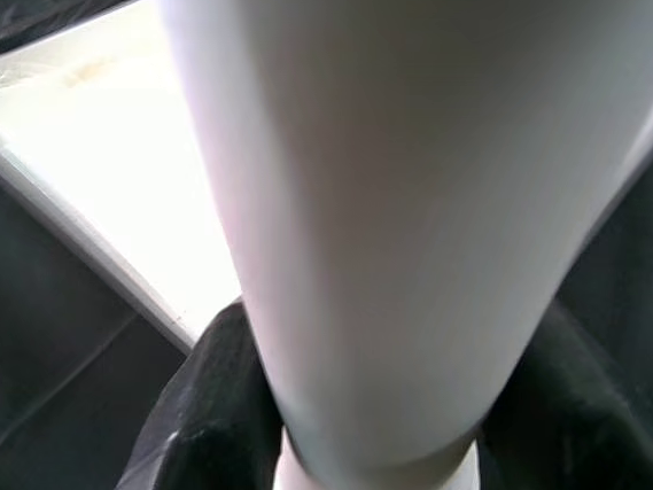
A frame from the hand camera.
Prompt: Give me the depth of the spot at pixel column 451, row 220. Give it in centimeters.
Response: Close to 5.2 centimeters.

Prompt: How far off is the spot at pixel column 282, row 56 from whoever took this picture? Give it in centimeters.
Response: About 4.5 centimeters.

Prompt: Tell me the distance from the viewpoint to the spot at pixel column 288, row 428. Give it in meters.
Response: It's 0.070 meters away.

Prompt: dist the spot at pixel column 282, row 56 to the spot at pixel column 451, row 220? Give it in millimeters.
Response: My estimate is 25 millimeters.

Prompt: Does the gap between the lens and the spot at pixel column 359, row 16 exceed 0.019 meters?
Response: yes

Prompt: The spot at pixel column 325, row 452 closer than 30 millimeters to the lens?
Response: no

